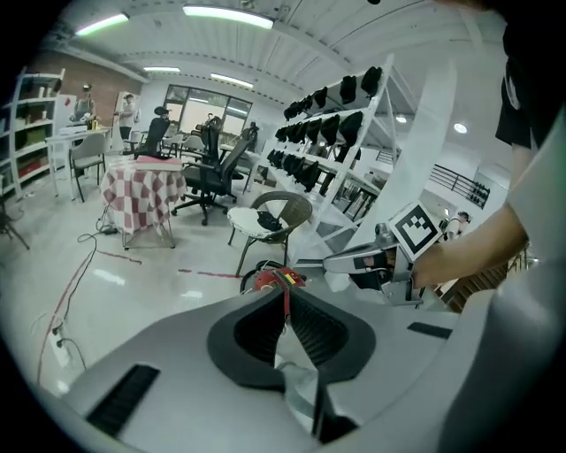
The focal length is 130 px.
### I want to know how far the surface at column 208, row 162 is from the surface at column 401, row 296.
2019 mm

### Which one's nearer, the surface at column 305, row 214 or the surface at column 401, row 296?
the surface at column 401, row 296

### How much farther from the camera is the surface at column 208, row 162 than the surface at column 312, row 235?
482 mm

### Now determine: the surface at column 278, row 154 or the surface at column 388, row 180, which is farther from the camera?
the surface at column 278, row 154

